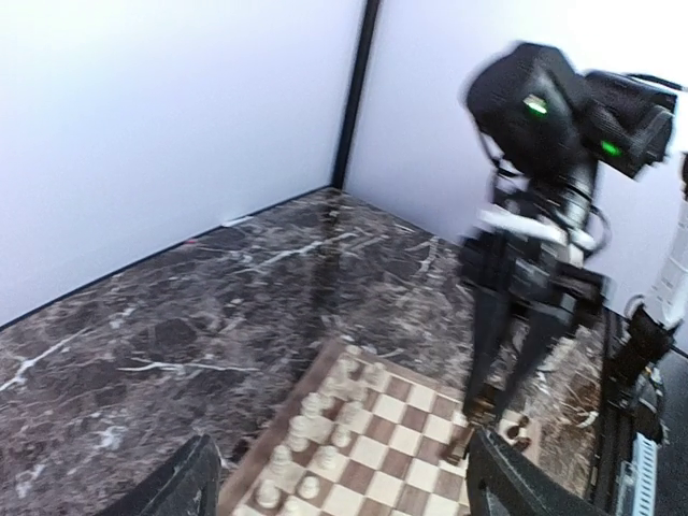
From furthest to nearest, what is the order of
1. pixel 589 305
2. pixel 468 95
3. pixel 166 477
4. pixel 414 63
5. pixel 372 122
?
pixel 372 122 > pixel 414 63 > pixel 468 95 > pixel 589 305 > pixel 166 477

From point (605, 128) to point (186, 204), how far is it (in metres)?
0.61

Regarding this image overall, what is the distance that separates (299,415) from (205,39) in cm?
54.3

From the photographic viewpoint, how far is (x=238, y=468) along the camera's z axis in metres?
0.29

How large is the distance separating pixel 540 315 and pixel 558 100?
12.2 centimetres

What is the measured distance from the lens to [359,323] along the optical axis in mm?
520

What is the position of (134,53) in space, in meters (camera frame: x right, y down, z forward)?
(-0.275, -0.284, 0.401)

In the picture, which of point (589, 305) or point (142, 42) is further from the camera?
point (142, 42)

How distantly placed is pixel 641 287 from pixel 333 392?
70.8cm

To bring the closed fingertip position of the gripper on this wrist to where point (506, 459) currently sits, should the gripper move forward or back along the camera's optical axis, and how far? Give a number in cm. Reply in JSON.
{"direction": "back", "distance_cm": 2.1}

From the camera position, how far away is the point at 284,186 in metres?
0.82

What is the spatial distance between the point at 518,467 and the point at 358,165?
0.91m

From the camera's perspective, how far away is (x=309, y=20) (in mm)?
625

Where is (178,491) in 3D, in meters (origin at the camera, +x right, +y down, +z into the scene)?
(-0.036, 0.053, 0.068)

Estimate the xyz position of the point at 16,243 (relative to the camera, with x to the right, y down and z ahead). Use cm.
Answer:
(-43.4, -2.2, 37.3)

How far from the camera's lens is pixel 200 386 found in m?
0.38

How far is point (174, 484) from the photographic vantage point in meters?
0.07

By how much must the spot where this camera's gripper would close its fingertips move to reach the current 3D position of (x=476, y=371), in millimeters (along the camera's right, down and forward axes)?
(81, 12, 108)

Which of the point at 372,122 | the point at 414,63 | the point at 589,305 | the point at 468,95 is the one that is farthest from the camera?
the point at 372,122

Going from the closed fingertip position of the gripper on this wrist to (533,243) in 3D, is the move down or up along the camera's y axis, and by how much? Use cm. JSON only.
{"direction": "up", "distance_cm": 6.3}

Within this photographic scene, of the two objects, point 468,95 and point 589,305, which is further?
point 468,95

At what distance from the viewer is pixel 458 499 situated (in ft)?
0.95

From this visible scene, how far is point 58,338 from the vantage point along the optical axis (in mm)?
382

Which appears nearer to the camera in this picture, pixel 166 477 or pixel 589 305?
pixel 166 477

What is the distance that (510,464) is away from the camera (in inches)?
2.73

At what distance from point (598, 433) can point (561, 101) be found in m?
0.47

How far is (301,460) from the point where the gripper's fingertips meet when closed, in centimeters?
25.8
